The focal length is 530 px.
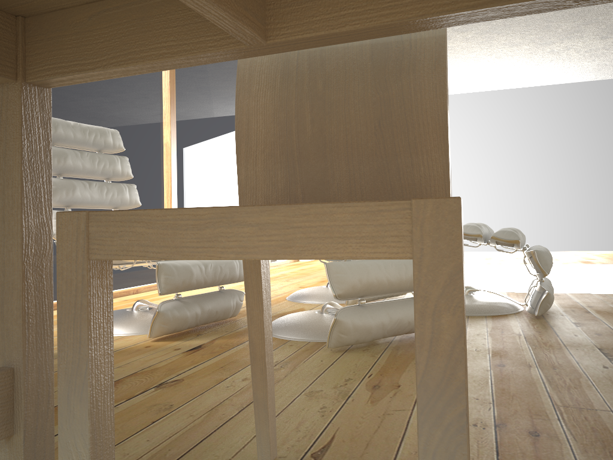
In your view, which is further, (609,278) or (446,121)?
(609,278)

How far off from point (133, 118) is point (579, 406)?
3229 mm

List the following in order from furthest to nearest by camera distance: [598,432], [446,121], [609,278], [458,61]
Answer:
[458,61]
[609,278]
[598,432]
[446,121]

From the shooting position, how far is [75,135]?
2560 mm

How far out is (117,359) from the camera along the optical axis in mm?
1736

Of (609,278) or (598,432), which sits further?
(609,278)

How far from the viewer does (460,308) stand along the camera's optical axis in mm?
425

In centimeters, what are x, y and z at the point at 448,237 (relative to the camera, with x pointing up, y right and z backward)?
(-2, 11, -43)

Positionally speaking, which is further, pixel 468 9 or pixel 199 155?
pixel 199 155

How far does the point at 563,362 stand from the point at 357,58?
3.99ft

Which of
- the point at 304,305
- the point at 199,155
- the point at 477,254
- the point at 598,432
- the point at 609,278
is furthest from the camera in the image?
the point at 477,254

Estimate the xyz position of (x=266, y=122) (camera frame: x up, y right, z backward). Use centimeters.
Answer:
(15, -7, -89)

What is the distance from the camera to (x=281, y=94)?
89 centimetres

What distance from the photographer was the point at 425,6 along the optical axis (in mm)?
543

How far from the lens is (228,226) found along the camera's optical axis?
1.61ft

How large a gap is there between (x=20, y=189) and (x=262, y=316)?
1.40 feet

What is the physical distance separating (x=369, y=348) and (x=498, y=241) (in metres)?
0.91

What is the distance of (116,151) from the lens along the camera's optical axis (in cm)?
282

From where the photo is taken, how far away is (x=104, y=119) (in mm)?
3361

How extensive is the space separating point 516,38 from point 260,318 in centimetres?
585

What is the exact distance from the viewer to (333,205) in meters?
0.46

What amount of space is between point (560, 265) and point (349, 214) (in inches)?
213

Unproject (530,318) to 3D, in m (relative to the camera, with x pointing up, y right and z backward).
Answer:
(-0.46, 0.98, -2.33)
